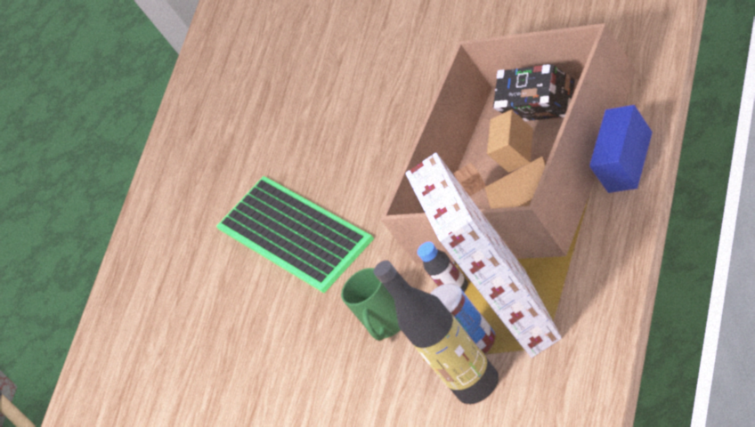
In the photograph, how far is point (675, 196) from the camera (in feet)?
15.33

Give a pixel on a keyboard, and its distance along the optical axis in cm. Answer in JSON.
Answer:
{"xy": [295, 233], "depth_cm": 401.4}

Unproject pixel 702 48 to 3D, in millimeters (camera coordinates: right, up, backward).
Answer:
(709, 361, -4934)

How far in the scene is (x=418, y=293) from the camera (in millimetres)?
3406

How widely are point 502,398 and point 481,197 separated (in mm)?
457

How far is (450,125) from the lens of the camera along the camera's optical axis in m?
3.90

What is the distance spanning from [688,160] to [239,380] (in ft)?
4.27

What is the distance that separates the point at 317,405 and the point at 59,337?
1.88 meters

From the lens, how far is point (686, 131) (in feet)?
15.70

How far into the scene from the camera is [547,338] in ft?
11.51

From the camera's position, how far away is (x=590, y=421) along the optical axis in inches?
132.78

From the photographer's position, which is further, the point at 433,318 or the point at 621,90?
the point at 621,90

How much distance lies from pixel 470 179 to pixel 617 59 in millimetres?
322

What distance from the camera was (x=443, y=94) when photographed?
3.89m

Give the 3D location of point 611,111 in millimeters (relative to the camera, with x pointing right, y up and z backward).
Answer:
(383, 167, -3697)

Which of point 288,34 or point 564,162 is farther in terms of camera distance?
point 288,34

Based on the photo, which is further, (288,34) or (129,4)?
(129,4)

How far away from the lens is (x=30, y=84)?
632.2cm
